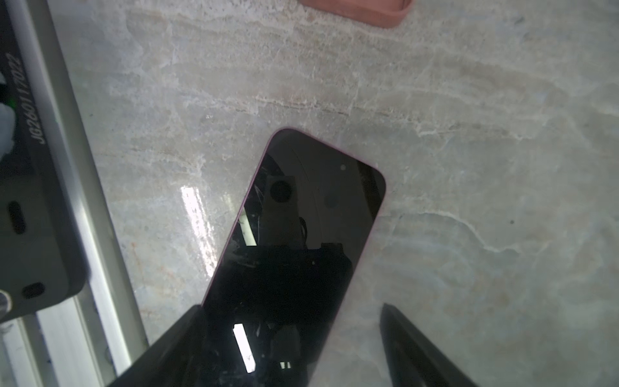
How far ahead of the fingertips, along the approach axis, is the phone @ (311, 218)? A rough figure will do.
Roughly 2 inches ahead of the tips.
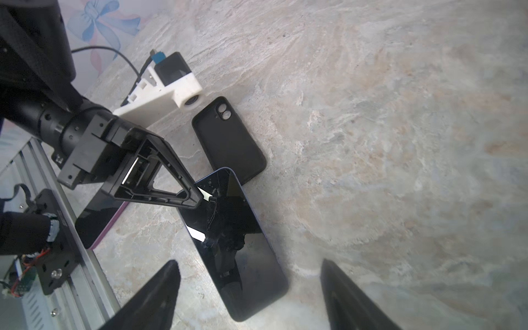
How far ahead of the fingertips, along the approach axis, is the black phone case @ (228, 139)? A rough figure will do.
Roughly 9 inches ahead of the tips.
